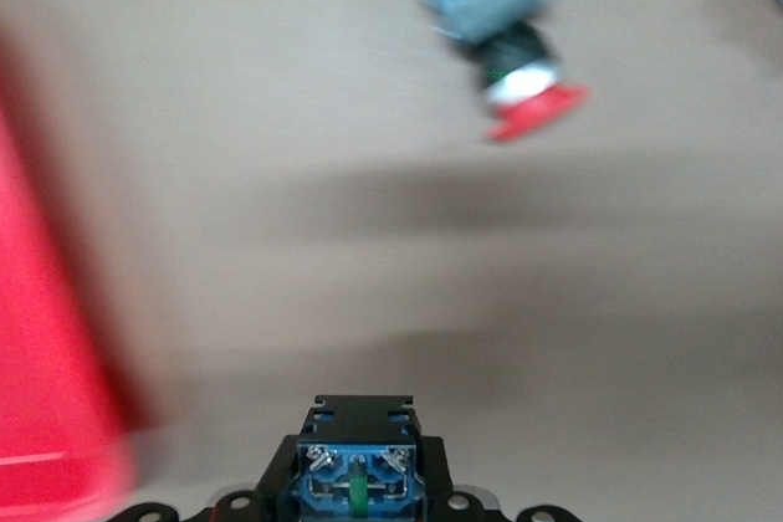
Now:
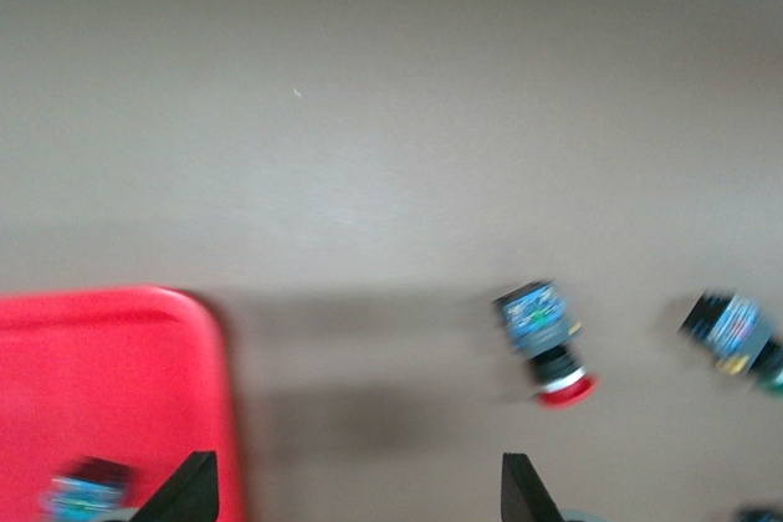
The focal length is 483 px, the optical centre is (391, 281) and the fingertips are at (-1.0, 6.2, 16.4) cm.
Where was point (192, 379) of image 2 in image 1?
out of view
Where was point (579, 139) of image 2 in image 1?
out of view
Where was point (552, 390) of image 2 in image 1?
[508, 103]
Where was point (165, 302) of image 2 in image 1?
out of view
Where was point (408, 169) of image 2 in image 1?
out of view
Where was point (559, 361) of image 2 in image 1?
[521, 52]
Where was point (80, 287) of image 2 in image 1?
out of view
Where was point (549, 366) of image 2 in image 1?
[505, 61]
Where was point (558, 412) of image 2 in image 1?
[520, 143]
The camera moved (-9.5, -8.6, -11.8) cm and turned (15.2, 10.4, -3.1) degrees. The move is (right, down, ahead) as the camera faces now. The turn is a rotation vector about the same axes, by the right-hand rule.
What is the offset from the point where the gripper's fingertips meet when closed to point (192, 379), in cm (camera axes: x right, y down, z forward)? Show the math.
Match in image 1: out of view, so can't triangulate
Depth by eye ≈ 31.4 cm
Right of the camera ≈ -13.1 cm
Down from the camera ≈ 6.4 cm
Offset = (right, down, depth) - fingertips = (-13.1, 6.4, 31.4) - (-1.0, 6.2, 16.4) = (-12.1, 0.2, 15.0) cm
Between the fingers? no
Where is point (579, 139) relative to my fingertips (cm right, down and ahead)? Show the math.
Match in image 1: out of view, so can't triangulate
Depth by eye ≈ 32.8 cm
Right of the camera = (x - centre x) * depth / focal length = (579 - 391) * 32.8 / 483 = 12.8 cm
Down from the camera = (y - centre y) * depth / focal length = (139 - 281) * 32.8 / 483 = -9.6 cm
Offset = (right, down, depth) - fingertips = (12.8, -9.6, 32.8) - (-1.0, 6.2, 16.4) = (13.8, -15.8, 16.4) cm
Between the fingers? no
